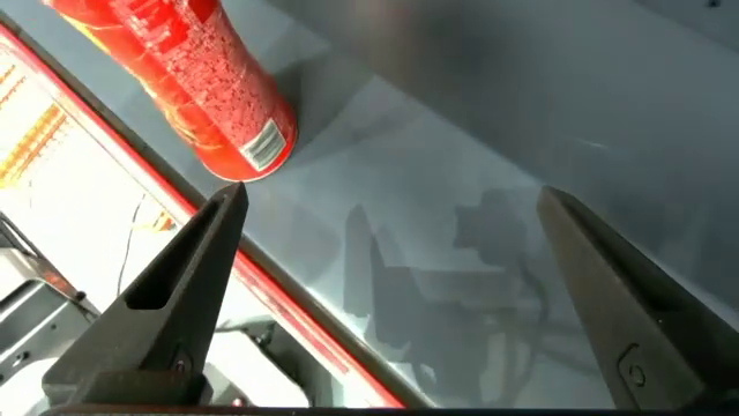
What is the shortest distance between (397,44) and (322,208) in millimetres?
139

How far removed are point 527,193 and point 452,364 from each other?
11.3cm

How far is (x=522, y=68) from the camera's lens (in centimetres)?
26.7

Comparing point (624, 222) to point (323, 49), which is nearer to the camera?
point (624, 222)

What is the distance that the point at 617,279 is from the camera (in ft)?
0.271

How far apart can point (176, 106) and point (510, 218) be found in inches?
7.62

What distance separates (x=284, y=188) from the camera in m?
0.250

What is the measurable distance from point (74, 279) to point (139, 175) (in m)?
0.244

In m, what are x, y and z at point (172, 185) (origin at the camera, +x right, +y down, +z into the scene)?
(-0.134, -0.015, 0.257)

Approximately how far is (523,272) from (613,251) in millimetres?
137

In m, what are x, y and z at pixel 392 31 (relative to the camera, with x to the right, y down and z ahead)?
(0.018, -0.134, 0.286)

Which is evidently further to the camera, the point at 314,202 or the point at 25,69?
the point at 25,69

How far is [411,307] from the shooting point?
219 millimetres

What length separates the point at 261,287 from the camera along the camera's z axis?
23.3 cm

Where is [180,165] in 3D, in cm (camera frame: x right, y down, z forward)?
(-13.0, -2.9, 25.9)

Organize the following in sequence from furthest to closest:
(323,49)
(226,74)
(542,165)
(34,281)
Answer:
(34,281) → (323,49) → (542,165) → (226,74)

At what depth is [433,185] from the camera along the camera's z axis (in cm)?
24.3

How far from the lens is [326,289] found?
0.227 meters

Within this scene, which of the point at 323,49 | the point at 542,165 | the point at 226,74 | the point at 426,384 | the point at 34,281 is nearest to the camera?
the point at 226,74

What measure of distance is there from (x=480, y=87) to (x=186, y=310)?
24.4 centimetres

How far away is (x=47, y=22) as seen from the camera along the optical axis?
0.320 m

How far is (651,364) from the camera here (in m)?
0.073

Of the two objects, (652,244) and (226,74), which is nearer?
(226,74)
